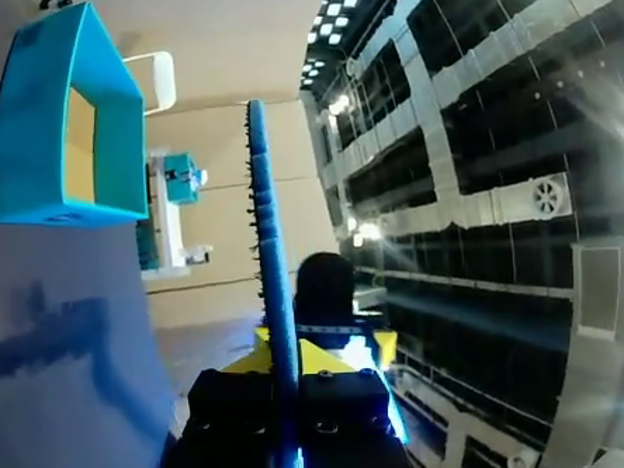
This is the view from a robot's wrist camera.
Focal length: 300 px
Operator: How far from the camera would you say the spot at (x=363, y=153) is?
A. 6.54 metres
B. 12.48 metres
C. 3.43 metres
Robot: A
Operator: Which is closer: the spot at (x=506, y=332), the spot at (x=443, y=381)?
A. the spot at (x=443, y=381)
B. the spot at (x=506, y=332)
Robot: B
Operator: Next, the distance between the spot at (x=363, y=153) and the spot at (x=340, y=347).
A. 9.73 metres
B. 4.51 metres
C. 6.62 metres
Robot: C
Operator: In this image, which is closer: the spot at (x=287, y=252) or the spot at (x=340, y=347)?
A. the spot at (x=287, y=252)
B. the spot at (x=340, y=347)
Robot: B
